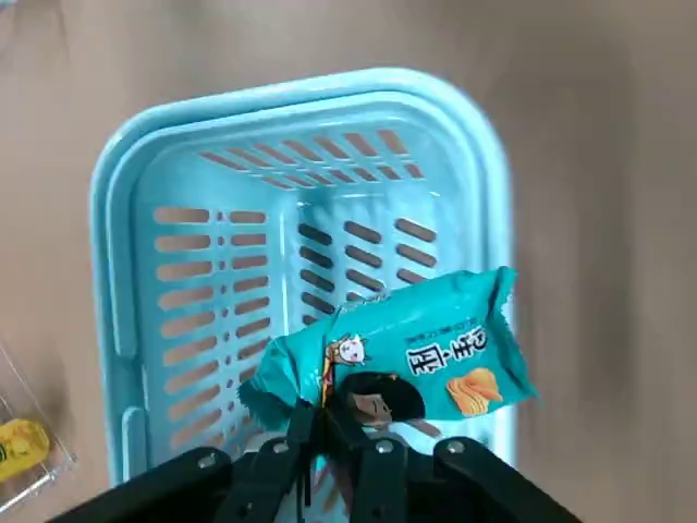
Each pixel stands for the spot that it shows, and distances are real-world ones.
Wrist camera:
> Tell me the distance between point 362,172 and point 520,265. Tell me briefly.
I'd say 15.0 cm.
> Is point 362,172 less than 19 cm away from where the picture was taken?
No
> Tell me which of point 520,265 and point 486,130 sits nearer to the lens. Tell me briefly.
Looks like point 486,130.
